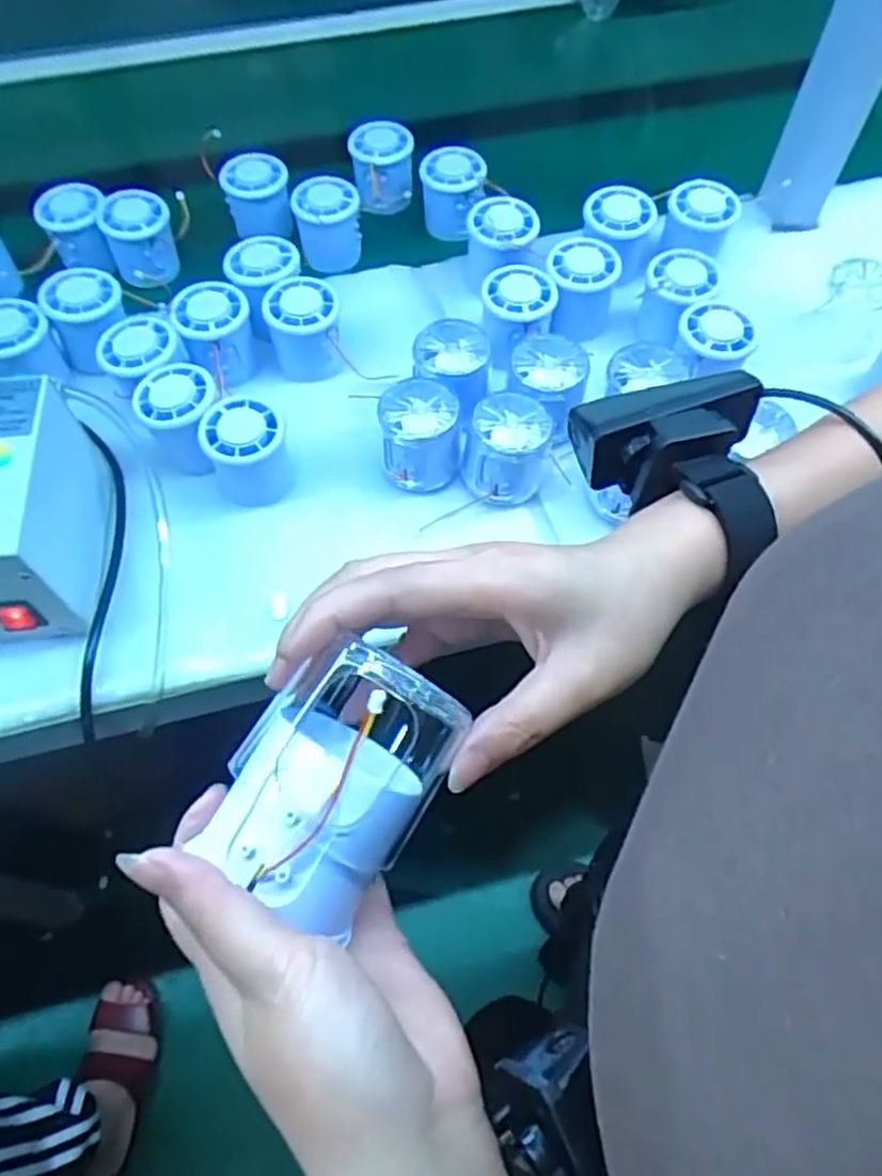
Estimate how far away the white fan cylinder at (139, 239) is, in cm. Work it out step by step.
Endpoints: (139, 189), (139, 288)
Real span ≈ 8.3 cm
Span in the image = 288 - 189 = 99 px
Focal length ≈ 750 px
Depth = focal length * real span / span in the image = 750 * 8.3 / 99 = 62.9 cm
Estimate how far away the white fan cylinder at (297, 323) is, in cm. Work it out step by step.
Endpoints: (302, 276), (302, 382)
Real span ≈ 8.0 cm
Span in the image = 382 - 276 = 106 px
Depth = focal length * real span / span in the image = 750 * 8.0 / 106 = 56.6 cm
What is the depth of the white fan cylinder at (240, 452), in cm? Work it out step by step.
Endpoints: (245, 398), (245, 507)
Real span ≈ 7.4 cm
Span in the image = 507 - 398 = 109 px
Depth = focal length * real span / span in the image = 750 * 7.4 / 109 = 50.9 cm
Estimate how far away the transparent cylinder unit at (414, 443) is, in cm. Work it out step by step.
Endpoints: (418, 378), (418, 494)
Real span ≈ 8.0 cm
Span in the image = 494 - 378 = 116 px
Depth = focal length * real span / span in the image = 750 * 8.0 / 116 = 51.7 cm
